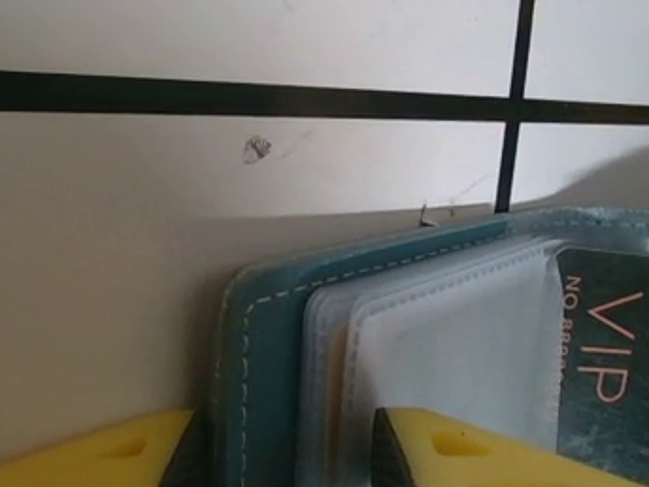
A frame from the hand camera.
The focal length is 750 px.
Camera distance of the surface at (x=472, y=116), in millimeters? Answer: It's 116 mm away.
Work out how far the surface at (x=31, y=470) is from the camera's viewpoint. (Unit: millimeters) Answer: I'd estimate 74 mm.
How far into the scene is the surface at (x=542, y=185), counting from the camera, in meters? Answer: Roughly 0.133 m.
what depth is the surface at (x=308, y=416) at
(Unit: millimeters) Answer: Depth: 93 mm.
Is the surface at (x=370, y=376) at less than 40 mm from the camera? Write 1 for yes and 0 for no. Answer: 0
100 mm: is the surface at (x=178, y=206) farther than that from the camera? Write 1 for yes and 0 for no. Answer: 0
